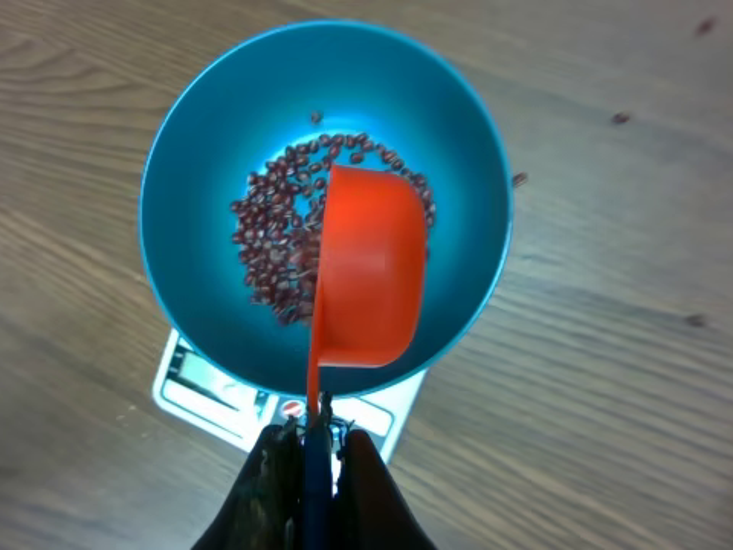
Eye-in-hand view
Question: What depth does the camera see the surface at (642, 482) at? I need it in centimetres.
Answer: 29.5 cm.

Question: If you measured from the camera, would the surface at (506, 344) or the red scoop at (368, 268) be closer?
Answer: The red scoop at (368, 268).

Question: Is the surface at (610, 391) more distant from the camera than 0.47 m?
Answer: No.

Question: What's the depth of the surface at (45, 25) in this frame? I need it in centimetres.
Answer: 34.7 cm.

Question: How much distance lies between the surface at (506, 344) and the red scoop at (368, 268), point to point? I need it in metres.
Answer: 0.198 m.

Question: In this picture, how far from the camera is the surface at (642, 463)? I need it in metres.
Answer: 0.295 m.

